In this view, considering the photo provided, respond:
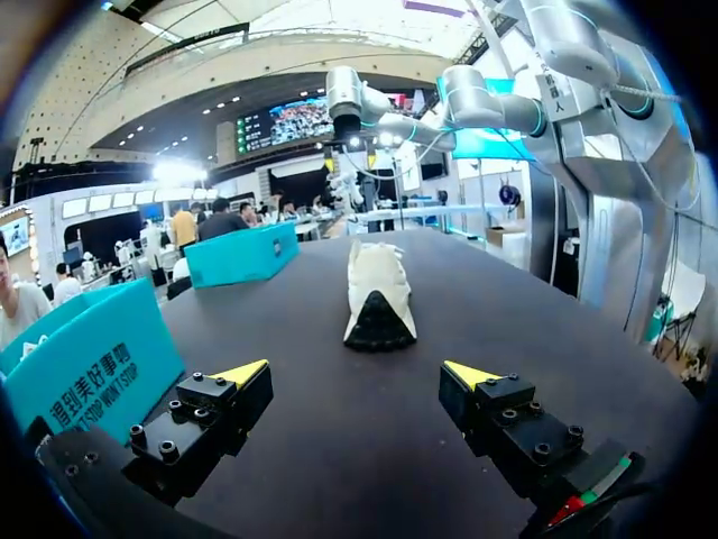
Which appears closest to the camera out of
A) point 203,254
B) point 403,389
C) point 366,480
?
point 366,480

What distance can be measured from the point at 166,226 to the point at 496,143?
21.975ft

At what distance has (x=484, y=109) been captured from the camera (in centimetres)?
42.0

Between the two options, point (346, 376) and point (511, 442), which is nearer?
point (511, 442)

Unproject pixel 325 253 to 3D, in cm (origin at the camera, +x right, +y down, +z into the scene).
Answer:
(-11.9, -8.5, 90.7)

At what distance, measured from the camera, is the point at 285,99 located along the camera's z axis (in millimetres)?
5319

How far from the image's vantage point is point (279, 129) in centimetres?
561.0

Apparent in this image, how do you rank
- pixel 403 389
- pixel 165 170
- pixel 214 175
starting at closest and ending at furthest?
pixel 403 389
pixel 165 170
pixel 214 175

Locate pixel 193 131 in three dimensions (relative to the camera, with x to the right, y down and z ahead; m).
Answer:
(-4.935, -4.334, 4.911)

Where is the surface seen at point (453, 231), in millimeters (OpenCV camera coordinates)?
(2194, -983, 4998)

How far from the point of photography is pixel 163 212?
187.09 inches

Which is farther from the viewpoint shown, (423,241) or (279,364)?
(423,241)

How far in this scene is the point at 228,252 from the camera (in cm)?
61.9

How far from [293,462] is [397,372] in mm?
143

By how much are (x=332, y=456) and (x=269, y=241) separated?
625mm

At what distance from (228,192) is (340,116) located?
7.082 m

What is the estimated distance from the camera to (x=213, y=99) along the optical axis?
4.302 metres

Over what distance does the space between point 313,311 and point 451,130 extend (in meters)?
0.847

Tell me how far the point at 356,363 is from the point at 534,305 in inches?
11.95

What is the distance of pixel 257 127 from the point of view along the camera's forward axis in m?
5.488

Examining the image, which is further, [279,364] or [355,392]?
[279,364]

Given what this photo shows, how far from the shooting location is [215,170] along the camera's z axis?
226.40 inches

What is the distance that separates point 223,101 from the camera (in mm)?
4599
